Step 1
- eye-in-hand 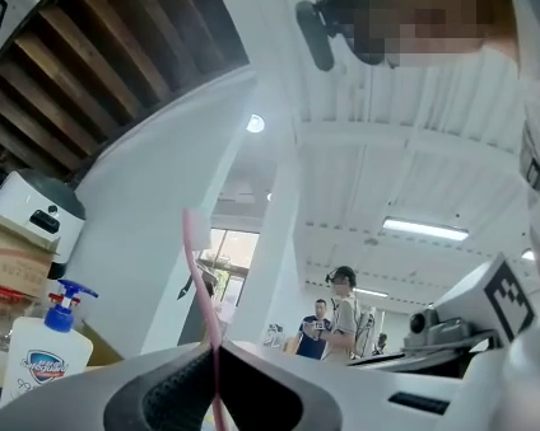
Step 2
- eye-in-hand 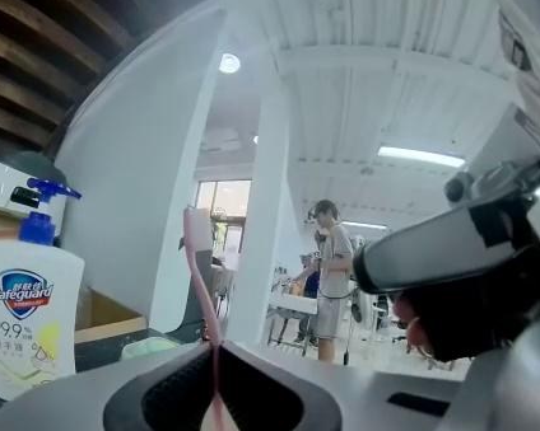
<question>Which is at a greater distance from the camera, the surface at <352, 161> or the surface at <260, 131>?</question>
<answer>the surface at <352, 161></answer>
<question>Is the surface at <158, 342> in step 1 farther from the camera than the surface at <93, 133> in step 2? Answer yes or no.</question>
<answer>no</answer>
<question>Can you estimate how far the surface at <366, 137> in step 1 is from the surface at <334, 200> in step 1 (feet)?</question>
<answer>around 3.8 ft</answer>
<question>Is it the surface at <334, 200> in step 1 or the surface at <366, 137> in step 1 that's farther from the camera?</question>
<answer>the surface at <334, 200> in step 1</answer>
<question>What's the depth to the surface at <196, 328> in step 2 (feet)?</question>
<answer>around 3.5 ft</answer>
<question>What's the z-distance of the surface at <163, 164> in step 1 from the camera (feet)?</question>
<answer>around 3.5 ft</answer>
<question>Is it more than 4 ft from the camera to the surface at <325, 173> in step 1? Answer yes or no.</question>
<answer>yes</answer>
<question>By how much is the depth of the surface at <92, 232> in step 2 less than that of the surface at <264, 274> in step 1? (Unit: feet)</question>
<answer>2.4 ft</answer>
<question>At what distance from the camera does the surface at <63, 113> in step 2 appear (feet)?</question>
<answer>around 3.1 ft</answer>
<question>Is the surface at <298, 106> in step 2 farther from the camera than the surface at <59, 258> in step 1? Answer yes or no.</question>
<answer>yes</answer>
